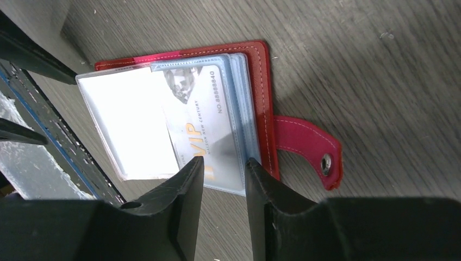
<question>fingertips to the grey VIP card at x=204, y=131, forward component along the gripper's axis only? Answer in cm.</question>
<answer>1.5 cm</answer>
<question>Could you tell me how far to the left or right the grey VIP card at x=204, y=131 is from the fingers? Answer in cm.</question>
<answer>1.2 cm left</answer>
